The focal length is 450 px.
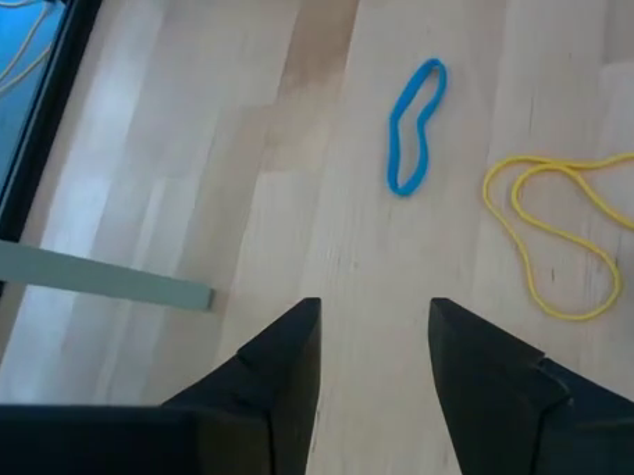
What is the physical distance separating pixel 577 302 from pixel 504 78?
12.0cm

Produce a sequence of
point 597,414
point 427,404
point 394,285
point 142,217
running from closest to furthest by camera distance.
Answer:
point 597,414, point 427,404, point 394,285, point 142,217

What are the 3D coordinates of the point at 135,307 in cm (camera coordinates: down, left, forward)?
(4.8, 12.3, 31.0)

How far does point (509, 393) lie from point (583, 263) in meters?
0.154

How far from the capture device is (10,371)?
352 mm

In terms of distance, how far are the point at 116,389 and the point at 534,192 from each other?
0.278 metres

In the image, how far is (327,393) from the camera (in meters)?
0.230

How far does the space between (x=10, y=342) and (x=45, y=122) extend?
19.3cm

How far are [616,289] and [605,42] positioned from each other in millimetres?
122

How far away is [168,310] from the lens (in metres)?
0.295

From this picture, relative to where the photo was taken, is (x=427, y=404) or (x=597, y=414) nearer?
(x=597, y=414)

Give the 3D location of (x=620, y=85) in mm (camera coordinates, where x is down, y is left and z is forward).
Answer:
(-71, -142, 204)

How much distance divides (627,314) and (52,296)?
376 millimetres

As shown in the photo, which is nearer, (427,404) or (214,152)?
(427,404)

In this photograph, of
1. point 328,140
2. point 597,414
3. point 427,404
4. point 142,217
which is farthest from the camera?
point 142,217

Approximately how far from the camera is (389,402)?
214mm

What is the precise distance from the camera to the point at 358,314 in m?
0.234

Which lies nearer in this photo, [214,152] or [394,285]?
[394,285]

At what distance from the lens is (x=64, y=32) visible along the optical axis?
427mm

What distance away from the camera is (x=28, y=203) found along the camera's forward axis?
40.2 centimetres

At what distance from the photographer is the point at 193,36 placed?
36.2 cm

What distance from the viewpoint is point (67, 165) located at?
0.394m

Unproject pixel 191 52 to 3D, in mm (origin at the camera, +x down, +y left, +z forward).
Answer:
(-147, 99, 358)
